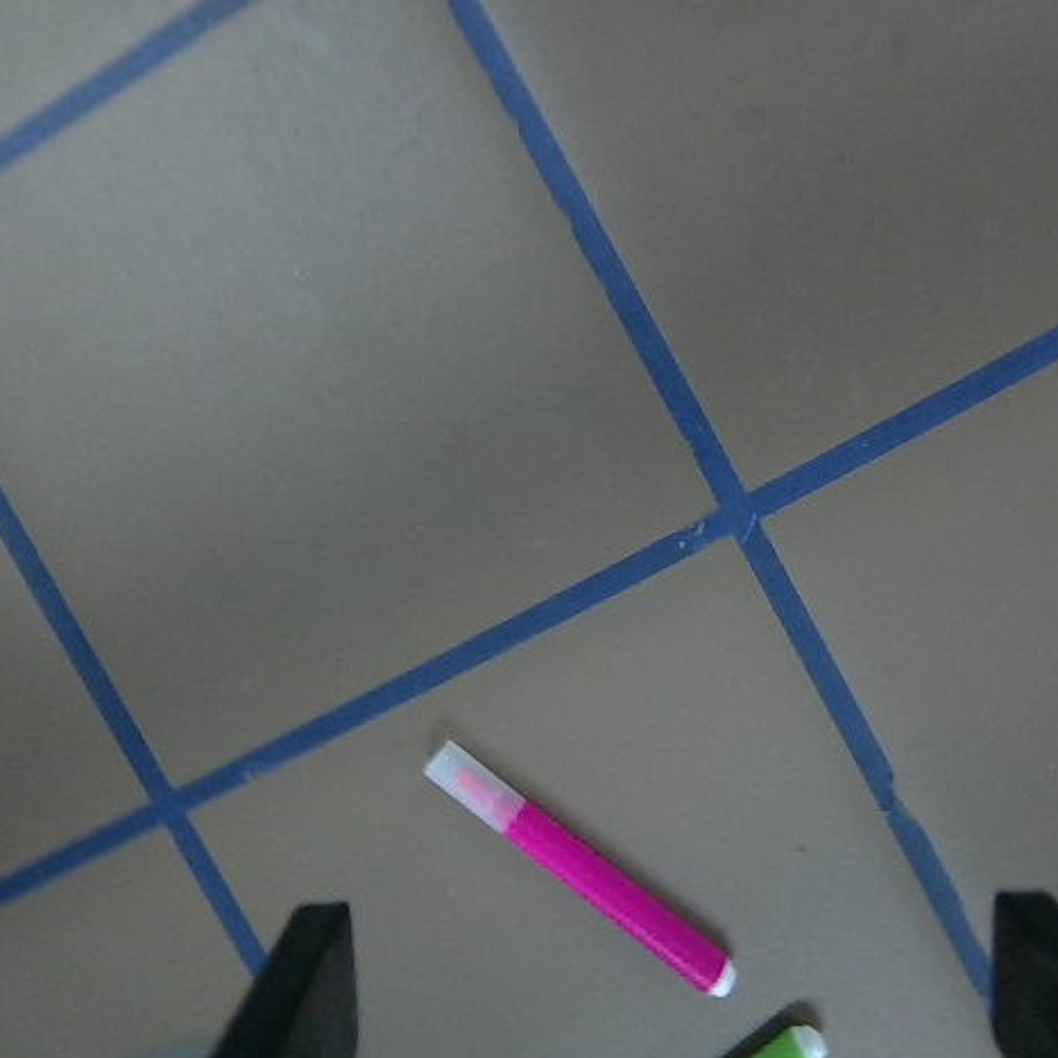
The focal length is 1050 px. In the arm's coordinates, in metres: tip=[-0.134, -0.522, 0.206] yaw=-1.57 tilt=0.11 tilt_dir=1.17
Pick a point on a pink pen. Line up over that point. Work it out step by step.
Pink pen: at (456, 771)
Going straight down, the gripper lands at: (686, 667)
Error right in the picture ≈ -0.084 m
Error up in the picture ≈ -0.039 m
Picture right, in the arm's axes = (cos(yaw), sin(yaw)) = (cos(-1.57), sin(-1.57)) = (0.001, -1.000)
Picture up, in the arm's axes = (-sin(yaw), cos(yaw)) = (1.000, 0.001)
Move = error right × picture right + error up × picture up = -0.084 × (0.001, -1.000) + (-0.039) × (1.000, 0.001) = (-0.039, 0.084) m
Target = tip + move = (-0.134, -0.522) + (-0.039, 0.084) = (-0.173, -0.438) m
Length of the move = √((-0.039)² + 0.084²) = 0.093 m
Lined up already (within 0.02 m)? 0.093 ≥ 0.02, so no
